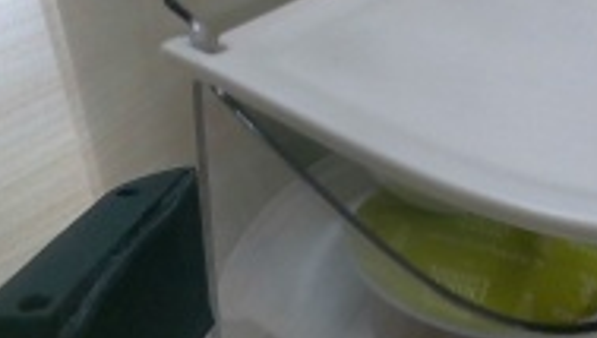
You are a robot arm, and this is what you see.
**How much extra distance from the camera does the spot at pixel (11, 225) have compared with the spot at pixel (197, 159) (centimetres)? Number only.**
10.2

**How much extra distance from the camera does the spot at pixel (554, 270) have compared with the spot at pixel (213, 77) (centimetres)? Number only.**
2.6

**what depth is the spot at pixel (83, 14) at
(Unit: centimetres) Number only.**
13.7

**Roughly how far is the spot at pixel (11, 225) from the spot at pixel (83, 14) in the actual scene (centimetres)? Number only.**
11.4

